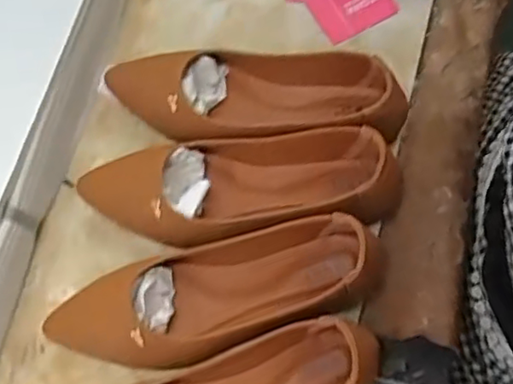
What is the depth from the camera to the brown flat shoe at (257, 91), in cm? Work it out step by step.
Opposite edges: (110, 91), (406, 95)
True size across the view ≈ 25.5 cm
Size in pixels = √((406 - 110)² + (95 - 91)²) = 296 px
Focal length ≈ 610 px
Depth = focal length × true size / size in pixels = 610 × 25.5 / 296 = 52.6 cm
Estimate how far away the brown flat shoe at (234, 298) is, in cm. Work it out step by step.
Opposite edges: (49, 339), (382, 251)
True size across the view ≈ 26.3 cm
Size in pixels = √((382 - 49)² + (339 - 251)²) = 344 px
Depth = focal length × true size / size in pixels = 610 × 26.3 / 344 = 46.6 cm
